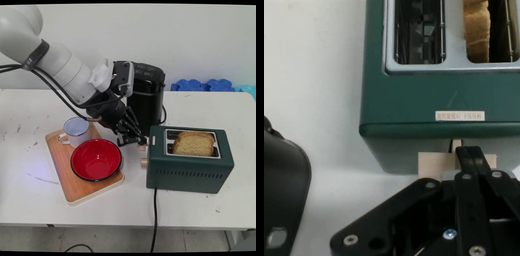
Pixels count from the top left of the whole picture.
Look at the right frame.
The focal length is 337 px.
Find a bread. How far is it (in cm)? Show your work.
Position in the image: (476, 25)
Endpoints: (464, 28), (490, 26)
Span in the image = sqrt((490 - 464)^2 + (28 - 26)^2) = 26 px
Actual span ≈ 1.6 cm
Distance from the camera = focal length * actual span / span in the image = 337 * 1.6 / 26 = 20.7 cm
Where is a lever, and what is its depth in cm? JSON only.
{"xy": [430, 162], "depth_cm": 21.4}
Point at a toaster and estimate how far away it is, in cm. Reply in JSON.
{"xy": [459, 98], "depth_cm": 21.2}
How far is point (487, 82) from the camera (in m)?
0.215
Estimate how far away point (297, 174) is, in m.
0.328
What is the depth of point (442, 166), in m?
0.213
